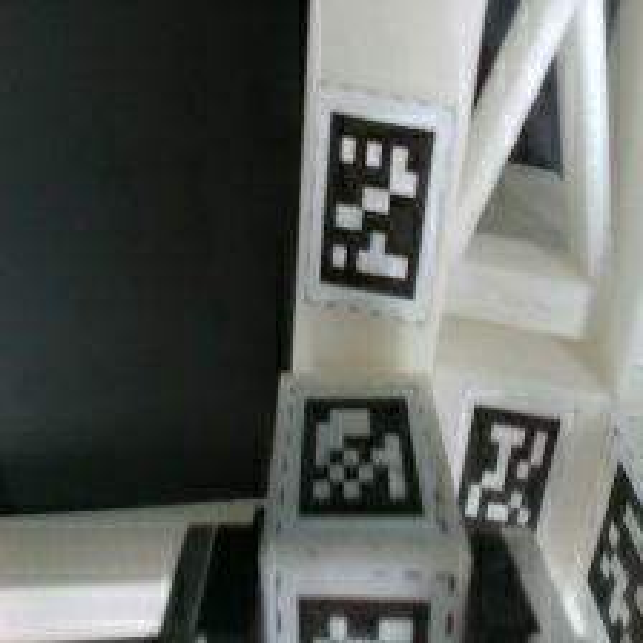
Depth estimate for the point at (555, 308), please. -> approximately 108 millimeters
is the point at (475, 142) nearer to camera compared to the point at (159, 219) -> yep
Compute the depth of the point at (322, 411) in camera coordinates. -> approximately 79 millimeters
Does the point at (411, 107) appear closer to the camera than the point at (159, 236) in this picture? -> yep
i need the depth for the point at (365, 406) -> approximately 80 millimeters
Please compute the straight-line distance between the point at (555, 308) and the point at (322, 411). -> approximately 63 millimeters
